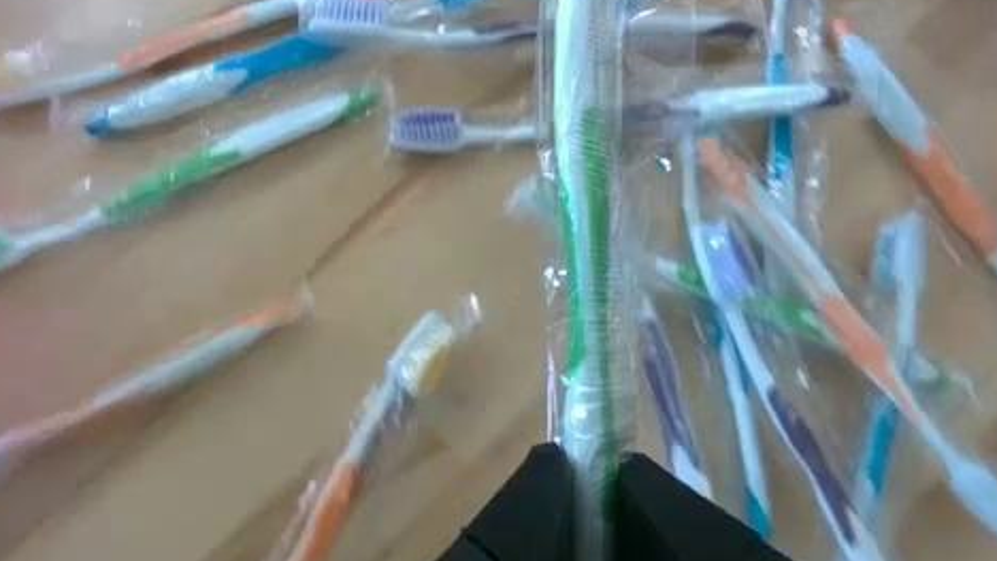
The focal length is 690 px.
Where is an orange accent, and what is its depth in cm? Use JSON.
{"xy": [968, 212], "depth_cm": 28.7}
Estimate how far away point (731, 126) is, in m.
0.281
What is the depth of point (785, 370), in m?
0.270
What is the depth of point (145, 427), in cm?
26.7
